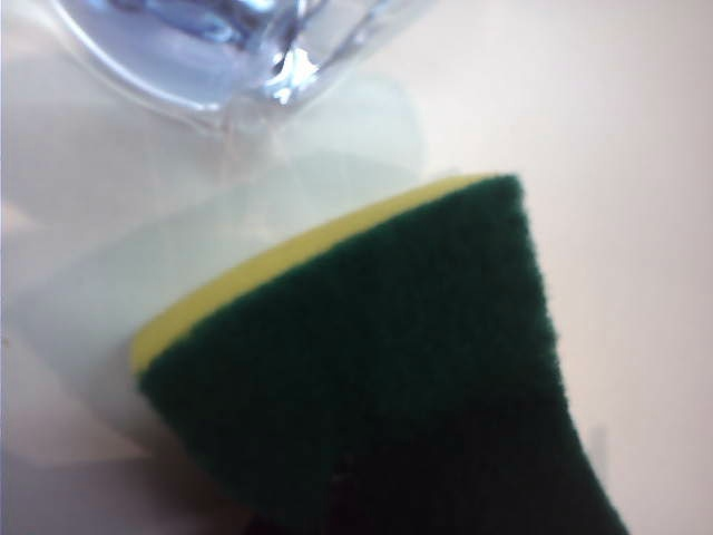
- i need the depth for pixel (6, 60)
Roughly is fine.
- It's roughly 3 inches from the lens.
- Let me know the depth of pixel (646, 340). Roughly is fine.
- The camera is 5 inches from pixel (646, 340).
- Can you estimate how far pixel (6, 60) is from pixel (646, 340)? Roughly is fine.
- It's about 6 inches.
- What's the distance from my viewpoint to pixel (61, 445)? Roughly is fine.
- About 3 inches from the camera.
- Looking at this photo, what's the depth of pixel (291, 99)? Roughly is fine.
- Roughly 4 inches.
